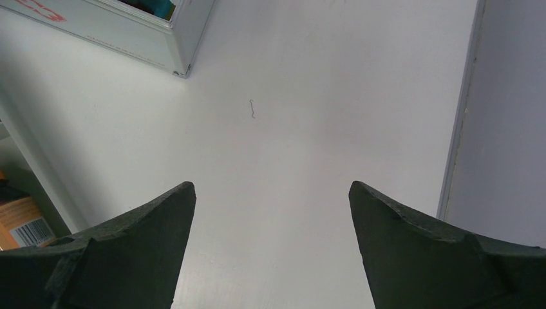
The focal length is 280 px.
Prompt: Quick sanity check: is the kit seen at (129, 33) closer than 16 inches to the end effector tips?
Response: yes

